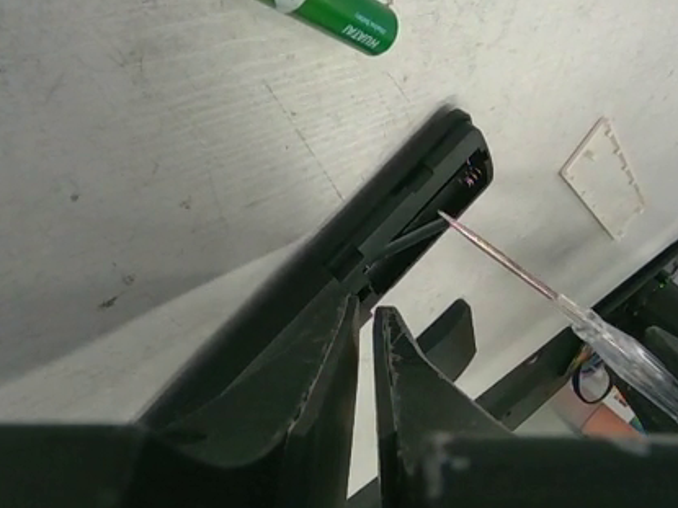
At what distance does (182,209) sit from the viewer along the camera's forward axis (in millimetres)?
131

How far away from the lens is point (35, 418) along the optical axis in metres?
0.14

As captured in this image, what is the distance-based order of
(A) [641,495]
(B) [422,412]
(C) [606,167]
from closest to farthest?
(A) [641,495] < (B) [422,412] < (C) [606,167]

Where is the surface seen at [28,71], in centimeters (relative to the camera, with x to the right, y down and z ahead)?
(-4.4, -2.6, 9.4)

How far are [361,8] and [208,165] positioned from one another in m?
0.04

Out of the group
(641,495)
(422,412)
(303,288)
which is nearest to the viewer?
(641,495)

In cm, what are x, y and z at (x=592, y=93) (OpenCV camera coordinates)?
(9.3, -5.9, 22.9)

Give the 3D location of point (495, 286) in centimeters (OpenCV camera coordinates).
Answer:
(7.1, 1.5, 28.7)

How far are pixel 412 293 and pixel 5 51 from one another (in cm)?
16.2

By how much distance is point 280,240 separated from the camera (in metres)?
0.16

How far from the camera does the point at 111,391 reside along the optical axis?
0.497 ft

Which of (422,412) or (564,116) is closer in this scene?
(422,412)

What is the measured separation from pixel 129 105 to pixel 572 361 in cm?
46.2

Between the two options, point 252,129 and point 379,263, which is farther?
point 379,263

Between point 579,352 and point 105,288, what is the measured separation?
1.423ft

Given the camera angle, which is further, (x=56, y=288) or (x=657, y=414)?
(x=657, y=414)

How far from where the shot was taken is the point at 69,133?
0.10m

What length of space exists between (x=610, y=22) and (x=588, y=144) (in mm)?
60

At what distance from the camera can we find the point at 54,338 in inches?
5.12

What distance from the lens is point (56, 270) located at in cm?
12.0

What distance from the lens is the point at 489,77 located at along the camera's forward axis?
0.18 meters

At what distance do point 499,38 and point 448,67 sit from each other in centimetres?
2.0

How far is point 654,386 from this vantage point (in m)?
0.22
